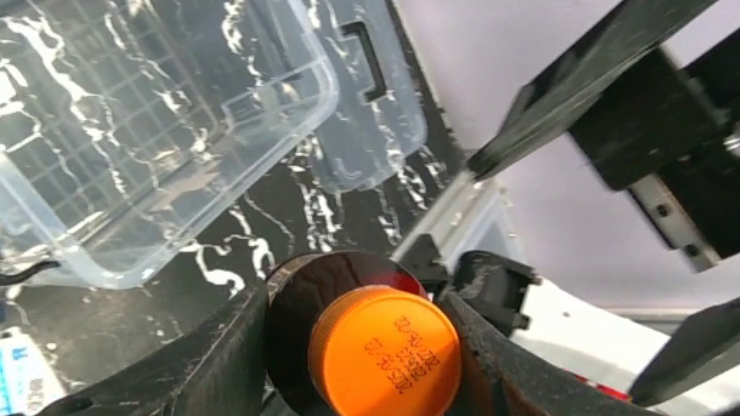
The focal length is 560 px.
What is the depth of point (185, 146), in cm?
42.9
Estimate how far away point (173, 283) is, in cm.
41.2
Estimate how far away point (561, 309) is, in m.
0.486
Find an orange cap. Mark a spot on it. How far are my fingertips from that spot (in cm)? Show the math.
Where the fingertips would meet: at (352, 298), depth ≈ 14.9 cm
Orange cap: at (384, 348), depth ≈ 10.6 cm
Forward = object depth - fingertip depth = 10.6 - 14.9 = -4.3 cm
Right of the fingertips ≈ 0.7 cm
Down from the fingertips ≈ 0.4 cm
Total distance = √(forward² + right² + down²) = √((-4.3)² + 0.7² + 0.4²) = 4.4 cm
